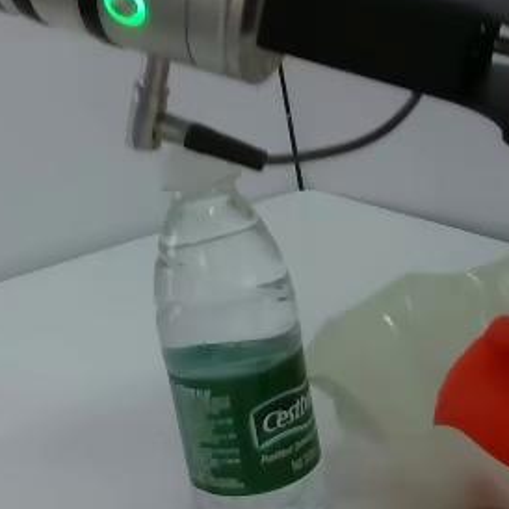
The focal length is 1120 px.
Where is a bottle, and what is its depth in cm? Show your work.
Pixel: (229, 326)
Edge pixels: (164, 357), (300, 334)
Apparent size = √((300 - 164)² + (357 - 334)²) = 138 px
Physical size ≈ 5.7 cm
Depth = focal length × physical size / apparent size = 1120 × 5.7 / 138 = 46.3 cm
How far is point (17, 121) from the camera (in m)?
0.93
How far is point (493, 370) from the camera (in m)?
0.47
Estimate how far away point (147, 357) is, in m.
0.72
